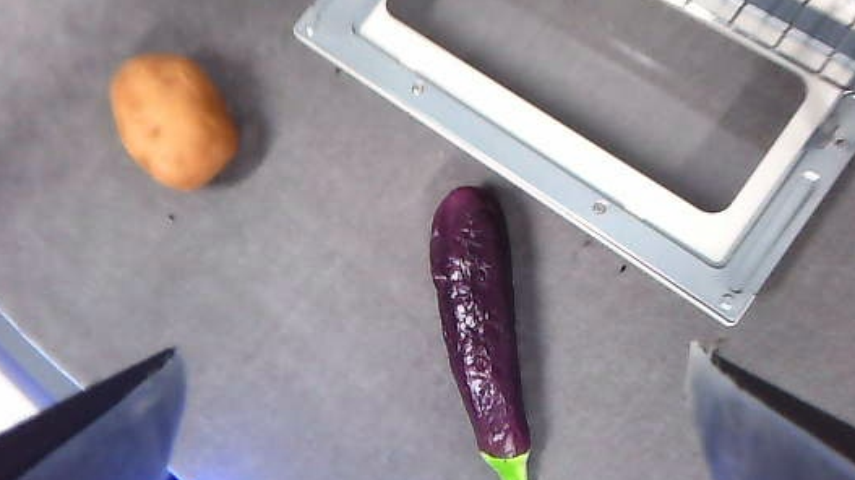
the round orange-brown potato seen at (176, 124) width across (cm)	6.2
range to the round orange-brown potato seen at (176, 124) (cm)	42.2
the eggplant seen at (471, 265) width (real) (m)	0.037
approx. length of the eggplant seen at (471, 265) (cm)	15.5
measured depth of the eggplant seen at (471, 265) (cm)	39.9
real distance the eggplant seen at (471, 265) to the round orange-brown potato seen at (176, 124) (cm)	18.9
